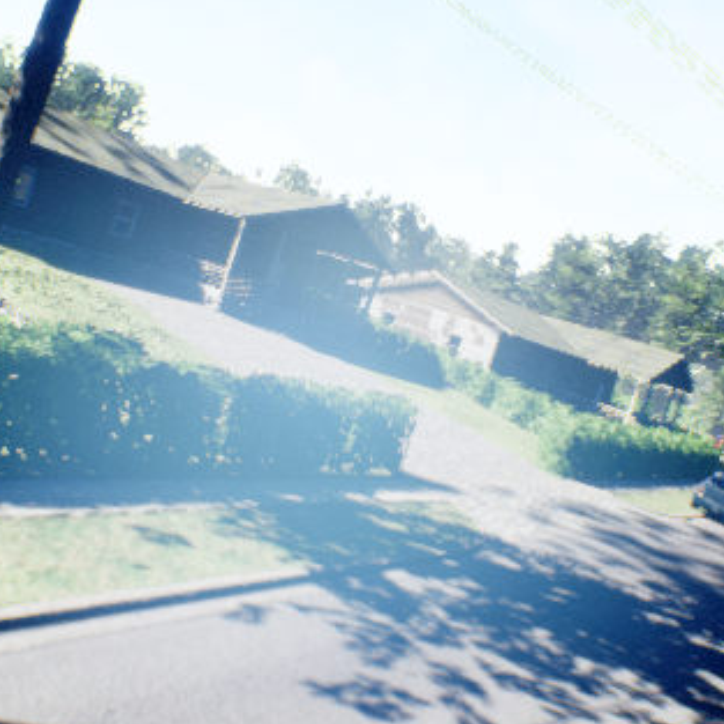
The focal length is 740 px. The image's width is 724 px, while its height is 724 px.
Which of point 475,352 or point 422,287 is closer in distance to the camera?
point 475,352

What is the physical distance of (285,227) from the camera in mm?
33538

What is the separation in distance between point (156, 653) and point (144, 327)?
16.7 metres

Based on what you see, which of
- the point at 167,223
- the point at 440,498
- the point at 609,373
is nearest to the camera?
the point at 440,498

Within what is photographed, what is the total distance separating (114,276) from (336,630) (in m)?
24.5

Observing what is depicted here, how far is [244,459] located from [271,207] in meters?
21.2

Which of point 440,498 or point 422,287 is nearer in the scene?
point 440,498

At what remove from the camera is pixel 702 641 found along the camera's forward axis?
13500 mm

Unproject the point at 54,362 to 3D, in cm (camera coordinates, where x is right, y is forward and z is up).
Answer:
(-438, 1050, 4)

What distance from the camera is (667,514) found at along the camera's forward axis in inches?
1009

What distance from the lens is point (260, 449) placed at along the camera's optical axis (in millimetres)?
14334

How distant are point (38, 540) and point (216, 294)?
2423cm

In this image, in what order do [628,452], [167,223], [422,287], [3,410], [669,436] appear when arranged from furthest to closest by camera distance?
[422,287] → [669,436] → [167,223] → [628,452] → [3,410]

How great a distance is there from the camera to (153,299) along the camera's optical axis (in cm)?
2892

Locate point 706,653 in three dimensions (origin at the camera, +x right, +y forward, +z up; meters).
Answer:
(5.80, 12.98, -4.85)

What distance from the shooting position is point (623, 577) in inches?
632

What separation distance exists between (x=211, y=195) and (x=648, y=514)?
2333 cm

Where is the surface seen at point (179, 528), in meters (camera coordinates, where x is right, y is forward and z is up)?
(-2.55, 10.50, -2.28)

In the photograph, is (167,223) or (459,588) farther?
(167,223)

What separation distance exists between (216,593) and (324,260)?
43.3 metres

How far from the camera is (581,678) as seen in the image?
10.3m

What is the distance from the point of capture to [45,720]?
609cm

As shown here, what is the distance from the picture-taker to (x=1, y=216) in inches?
457
